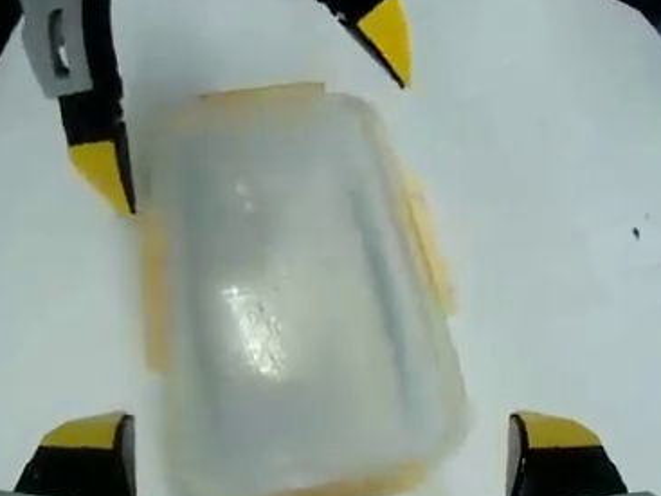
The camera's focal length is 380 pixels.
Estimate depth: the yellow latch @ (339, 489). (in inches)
Close to 6.7 inches.
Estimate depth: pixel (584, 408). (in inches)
Close to 8.0 inches.
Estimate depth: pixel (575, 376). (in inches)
Close to 8.4 inches.
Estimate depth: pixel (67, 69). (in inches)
Close to 4.2 inches.
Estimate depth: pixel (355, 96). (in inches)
Close to 10.7 inches.
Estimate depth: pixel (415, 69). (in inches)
Close to 11.6 inches.
